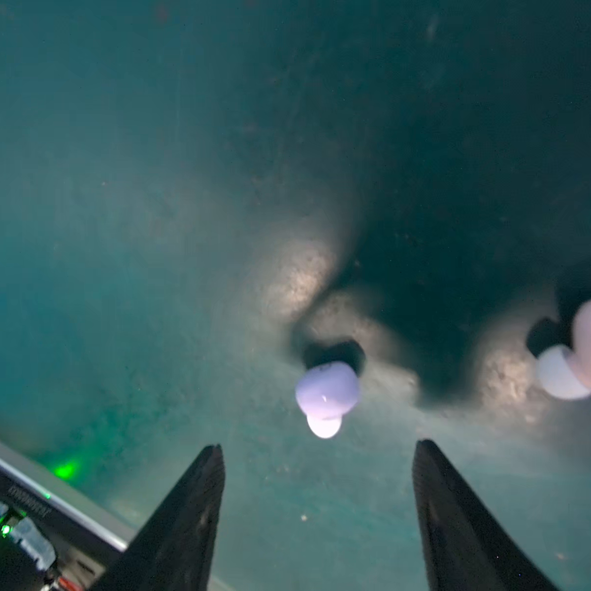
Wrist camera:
**If I'm looking through this camera, how far away is the loose lilac earbud at (326,392), in inches? A rough figure will do.**
approx. 4in

